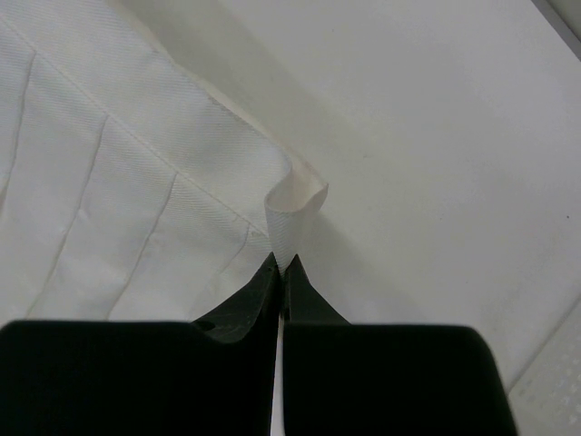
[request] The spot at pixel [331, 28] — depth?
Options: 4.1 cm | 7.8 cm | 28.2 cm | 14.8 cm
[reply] 28.2 cm
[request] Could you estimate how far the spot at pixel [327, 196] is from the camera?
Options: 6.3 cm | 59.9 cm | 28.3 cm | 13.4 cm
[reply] 28.3 cm
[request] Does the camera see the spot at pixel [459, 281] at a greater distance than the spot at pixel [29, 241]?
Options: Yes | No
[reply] Yes
